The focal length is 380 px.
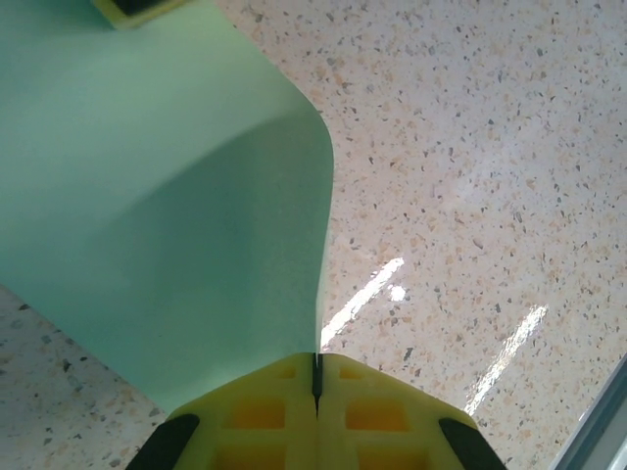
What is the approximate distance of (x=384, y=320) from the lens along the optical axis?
14.3 centimetres

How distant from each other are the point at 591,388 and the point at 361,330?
0.137 metres

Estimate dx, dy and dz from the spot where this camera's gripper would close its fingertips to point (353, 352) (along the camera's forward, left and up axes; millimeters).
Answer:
(45, -13, -9)

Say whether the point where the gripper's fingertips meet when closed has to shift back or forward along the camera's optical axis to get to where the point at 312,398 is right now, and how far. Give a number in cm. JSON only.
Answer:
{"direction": "back", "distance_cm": 2.5}

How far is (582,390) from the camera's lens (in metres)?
0.186

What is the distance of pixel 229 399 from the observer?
0.223ft

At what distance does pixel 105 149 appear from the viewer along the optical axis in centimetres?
10.9

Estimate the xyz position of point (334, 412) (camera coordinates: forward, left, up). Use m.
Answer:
(0.063, -0.004, -0.030)

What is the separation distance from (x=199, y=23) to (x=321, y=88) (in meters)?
0.044

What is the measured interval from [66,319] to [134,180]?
43 mm

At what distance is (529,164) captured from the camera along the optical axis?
17.2 centimetres

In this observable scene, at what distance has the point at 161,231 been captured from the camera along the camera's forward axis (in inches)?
4.50

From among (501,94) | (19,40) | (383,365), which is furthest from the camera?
(501,94)

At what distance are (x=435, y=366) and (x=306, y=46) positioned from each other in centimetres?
13.1

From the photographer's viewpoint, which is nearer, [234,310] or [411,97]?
[234,310]

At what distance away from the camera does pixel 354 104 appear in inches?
5.46

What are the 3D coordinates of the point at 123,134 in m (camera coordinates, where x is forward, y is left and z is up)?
(0.110, 0.055, 0.029)

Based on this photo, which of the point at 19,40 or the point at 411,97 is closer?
the point at 19,40

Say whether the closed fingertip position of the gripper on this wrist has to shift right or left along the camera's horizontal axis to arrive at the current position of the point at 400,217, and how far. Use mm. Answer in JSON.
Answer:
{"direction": "right", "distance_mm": 32}

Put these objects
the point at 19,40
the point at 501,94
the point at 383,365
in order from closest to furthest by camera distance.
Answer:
the point at 19,40
the point at 383,365
the point at 501,94

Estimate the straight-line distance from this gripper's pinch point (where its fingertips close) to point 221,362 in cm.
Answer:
4.3

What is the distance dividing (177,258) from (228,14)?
0.262 ft

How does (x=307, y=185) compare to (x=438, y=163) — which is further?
(x=438, y=163)

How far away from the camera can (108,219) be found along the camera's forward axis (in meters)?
0.109

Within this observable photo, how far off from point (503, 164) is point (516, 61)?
0.156 ft

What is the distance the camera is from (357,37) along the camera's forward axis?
0.456ft

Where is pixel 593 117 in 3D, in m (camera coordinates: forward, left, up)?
(0.189, -0.140, 0.059)
